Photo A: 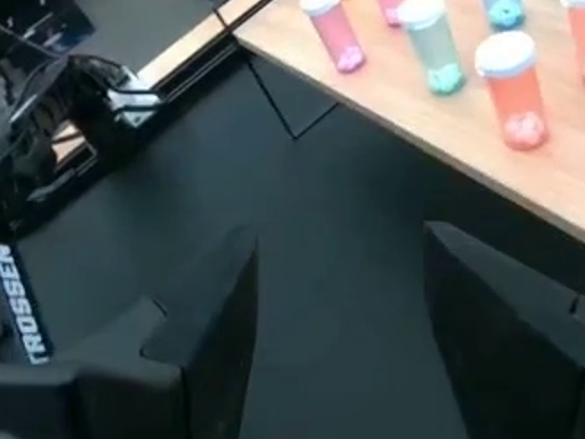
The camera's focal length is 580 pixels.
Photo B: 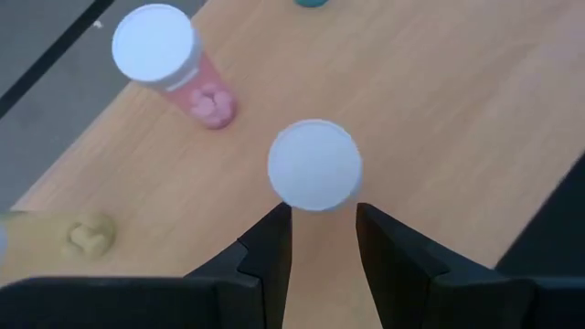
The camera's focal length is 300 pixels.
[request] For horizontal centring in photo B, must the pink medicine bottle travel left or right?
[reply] right
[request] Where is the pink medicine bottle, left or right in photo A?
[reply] right
